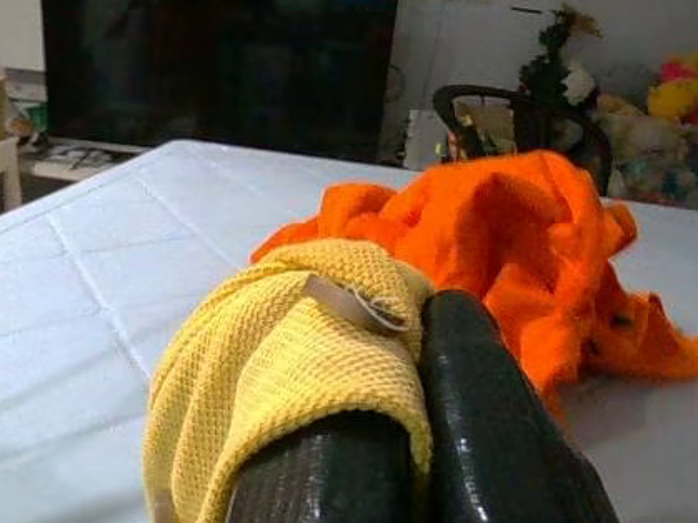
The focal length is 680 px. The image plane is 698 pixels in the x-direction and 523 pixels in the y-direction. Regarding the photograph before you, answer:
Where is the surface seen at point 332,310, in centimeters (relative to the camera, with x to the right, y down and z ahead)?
(-0.2, 0.5, 7.4)

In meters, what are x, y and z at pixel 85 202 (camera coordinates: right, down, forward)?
(-0.241, -0.054, 0.621)

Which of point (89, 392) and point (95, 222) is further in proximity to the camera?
point (95, 222)

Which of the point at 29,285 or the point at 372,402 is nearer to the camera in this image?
the point at 372,402

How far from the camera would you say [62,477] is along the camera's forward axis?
27.1 centimetres

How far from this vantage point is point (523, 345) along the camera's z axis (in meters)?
0.302

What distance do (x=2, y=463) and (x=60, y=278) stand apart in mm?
200

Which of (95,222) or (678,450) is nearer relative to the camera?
(678,450)

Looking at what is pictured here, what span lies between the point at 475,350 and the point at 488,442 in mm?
16

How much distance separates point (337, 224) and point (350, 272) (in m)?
0.344

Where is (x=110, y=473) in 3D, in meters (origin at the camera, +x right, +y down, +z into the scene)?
(-0.099, 0.089, 0.277)

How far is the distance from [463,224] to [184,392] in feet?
0.820

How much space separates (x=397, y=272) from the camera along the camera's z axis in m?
0.084

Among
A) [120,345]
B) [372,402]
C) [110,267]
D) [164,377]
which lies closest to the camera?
[372,402]

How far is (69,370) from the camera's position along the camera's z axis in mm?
347

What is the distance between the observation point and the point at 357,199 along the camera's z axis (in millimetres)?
430

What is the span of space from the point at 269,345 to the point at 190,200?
1.991ft

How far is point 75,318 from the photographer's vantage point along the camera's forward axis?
15.82 inches

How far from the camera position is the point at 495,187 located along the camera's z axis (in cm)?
32.3

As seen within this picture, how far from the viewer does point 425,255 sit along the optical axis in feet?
1.086

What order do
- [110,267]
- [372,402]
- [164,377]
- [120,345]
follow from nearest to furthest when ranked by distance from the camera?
[372,402] < [164,377] < [120,345] < [110,267]

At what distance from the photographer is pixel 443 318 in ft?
0.276
